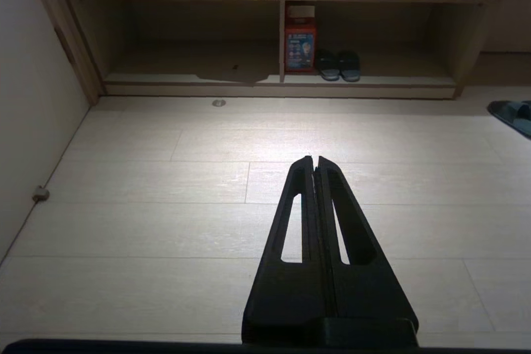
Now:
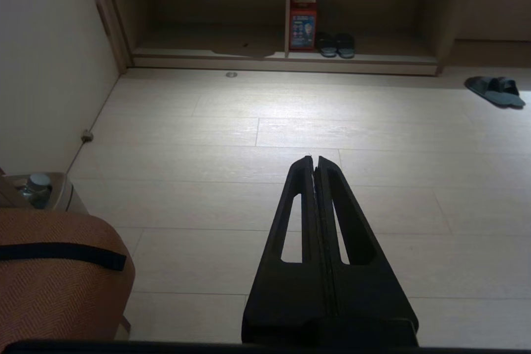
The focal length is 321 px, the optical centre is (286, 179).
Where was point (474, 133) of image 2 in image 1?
[506, 177]
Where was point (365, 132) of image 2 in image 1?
[376, 179]
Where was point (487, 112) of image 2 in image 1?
[517, 146]
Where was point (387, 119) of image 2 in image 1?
[401, 160]
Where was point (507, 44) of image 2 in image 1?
[529, 56]
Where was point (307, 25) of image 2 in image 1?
[305, 45]
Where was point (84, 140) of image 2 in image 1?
[36, 200]
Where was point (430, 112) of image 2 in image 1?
[451, 148]
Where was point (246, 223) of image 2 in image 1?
[232, 321]
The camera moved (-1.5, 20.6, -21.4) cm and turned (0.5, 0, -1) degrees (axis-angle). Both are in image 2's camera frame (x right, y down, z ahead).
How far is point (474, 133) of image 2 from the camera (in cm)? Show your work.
In image 1: (506, 177)
Lens distortion: small
With the camera's turn undone = (506, 177) rotated by (-0.5, 0, 1) degrees = (506, 184)
Disparity in y = 184 - 133 = 51 px
Pixels from centre = 184 - 179 = 5 px
Depth = (focal length * move down - pixels from centre * move ahead) / disparity = (321 * 20.6 - 5 * (-21.4)) / 51 = (6612.6 - (-107)) / 51 = 6719.6 / 51 = 131.8 cm
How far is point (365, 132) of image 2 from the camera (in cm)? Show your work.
In image 1: (376, 179)
Lens distortion: small
With the camera's turn undone = (376, 179) rotated by (-0.5, 0, 1) degrees = (376, 183)
Disparity in y = 183 - 132 = 51 px
Pixels from centre = 183 - 179 = 4 px
Depth = (focal length * move down - pixels from centre * move ahead) / disparity = (321 * 20.6 - 4 * (-21.4)) / 51 = (6612.6 - (-85.6)) / 51 = 6698.2 / 51 = 131.3 cm
